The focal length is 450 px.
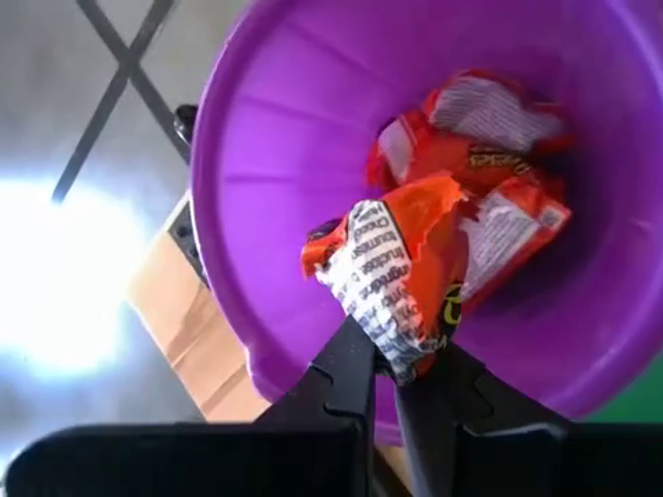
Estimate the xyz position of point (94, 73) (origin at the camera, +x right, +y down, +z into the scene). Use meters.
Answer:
(-0.902, -0.666, 1.724)

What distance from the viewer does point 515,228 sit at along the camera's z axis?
0.188m

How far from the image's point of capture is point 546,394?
0.127 meters

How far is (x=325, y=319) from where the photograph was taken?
0.202 metres

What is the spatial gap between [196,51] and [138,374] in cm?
128.1

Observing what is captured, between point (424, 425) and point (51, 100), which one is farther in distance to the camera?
point (51, 100)

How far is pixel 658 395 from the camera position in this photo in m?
0.222

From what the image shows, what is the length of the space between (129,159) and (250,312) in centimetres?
170.9

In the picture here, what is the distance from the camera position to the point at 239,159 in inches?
7.40

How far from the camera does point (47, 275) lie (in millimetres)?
2113

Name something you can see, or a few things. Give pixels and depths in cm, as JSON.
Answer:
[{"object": "orange candy", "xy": [398, 269], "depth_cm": 7.9}, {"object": "purple bowl", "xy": [311, 83], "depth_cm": 19.3}]

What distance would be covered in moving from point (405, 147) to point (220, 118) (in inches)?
3.93

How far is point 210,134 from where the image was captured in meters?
0.175

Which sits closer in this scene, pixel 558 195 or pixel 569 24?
pixel 569 24

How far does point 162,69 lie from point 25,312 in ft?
5.070

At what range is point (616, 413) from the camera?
23.3 centimetres

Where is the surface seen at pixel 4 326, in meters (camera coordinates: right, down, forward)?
(-1.752, 0.419, 2.422)

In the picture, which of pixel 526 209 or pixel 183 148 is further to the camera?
pixel 183 148
